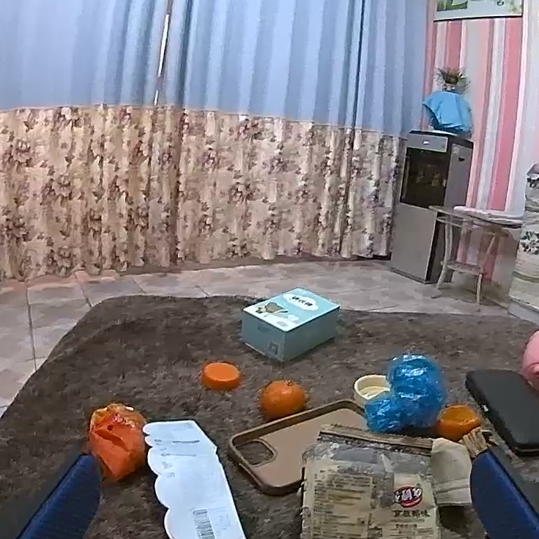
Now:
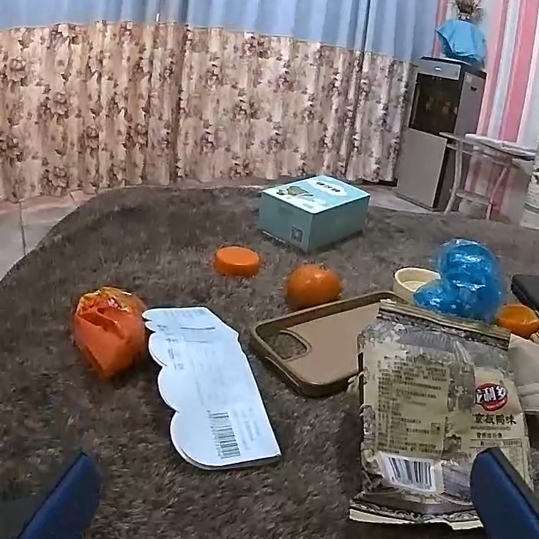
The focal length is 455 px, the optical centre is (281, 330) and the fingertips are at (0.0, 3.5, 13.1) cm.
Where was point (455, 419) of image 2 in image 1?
[377, 514]
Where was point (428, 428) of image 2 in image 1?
[355, 522]
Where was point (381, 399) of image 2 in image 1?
[317, 502]
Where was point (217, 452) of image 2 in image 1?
[198, 538]
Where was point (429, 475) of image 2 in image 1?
out of view
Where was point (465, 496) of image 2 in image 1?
out of view
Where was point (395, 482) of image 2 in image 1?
out of view
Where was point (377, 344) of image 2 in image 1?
[315, 461]
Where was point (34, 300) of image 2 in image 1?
[53, 410]
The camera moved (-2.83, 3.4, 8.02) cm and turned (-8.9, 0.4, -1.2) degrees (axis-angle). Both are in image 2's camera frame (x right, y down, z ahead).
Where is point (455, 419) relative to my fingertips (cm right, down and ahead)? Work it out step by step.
Match in image 1: (377, 514)
Lens distortion: significant, but it mostly cancels in the depth
Corrected for the turn = (377, 514) rotated by (8.9, -0.4, 1.2) degrees = (366, 438)
Shift in x = 366 - 455 = -89 px
Pixels from centre = 366 - 281 = 85 px
Depth = (focal length × move right - pixels from centre × move ahead) / shift = (455 × (-2.83) - 85 × 8.02) / (-89) = (-1287.65 - 681.7) / (-89) = -1969.35 / (-89) = 22.1 cm
Right of the camera ≈ 9.0 cm
Down from the camera ≈ 4.6 cm
From the fingertips = (right, down, depth) - fingertips = (9.0, 4.6, 22.1) - (0.0, 3.5, 13.1) = (9.0, 1.1, 9.0) cm
Between the fingers? no
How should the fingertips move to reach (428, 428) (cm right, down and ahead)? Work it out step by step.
Match in image 1: (355, 522)
Lens distortion: significant, but it mostly cancels in the depth
Corrected for the turn = (355, 522) rotated by (8.9, -0.4, 1.2) degrees = (345, 444)
Shift in x = 345 - 428 = -83 px
Pixels from centre = 345 - 281 = 64 px
Depth = (focal length × move right - pixels from centre × move ahead) / shift = (455 × (-2.83) - 64 × 8.02) / (-83) = (-1287.65 - 513.28) / (-83) = -1800.93 / (-83) = 21.7 cm
Right of the camera ≈ 7.4 cm
Down from the camera ≈ 5.0 cm
From the fingertips = (right, down, depth) - fingertips = (7.4, 5.0, 21.7) - (0.0, 3.5, 13.1) = (7.4, 1.5, 8.6) cm
Between the fingers? no
